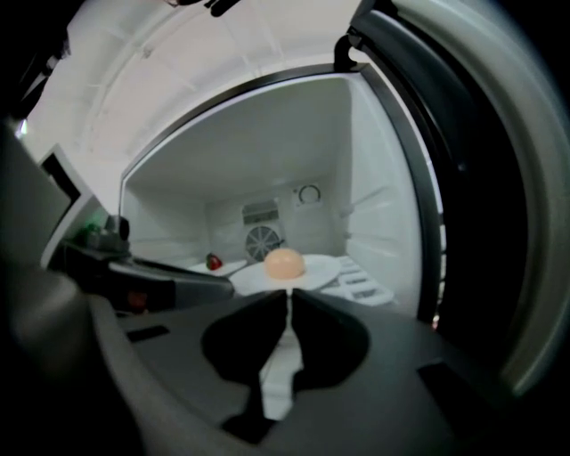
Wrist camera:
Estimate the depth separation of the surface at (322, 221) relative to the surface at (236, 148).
12.1 cm

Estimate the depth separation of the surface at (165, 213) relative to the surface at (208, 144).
8.6 cm

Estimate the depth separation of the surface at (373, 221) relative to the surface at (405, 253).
4.2 cm

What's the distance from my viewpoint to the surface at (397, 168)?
6.9 cm

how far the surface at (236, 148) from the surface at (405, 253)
20.8 cm

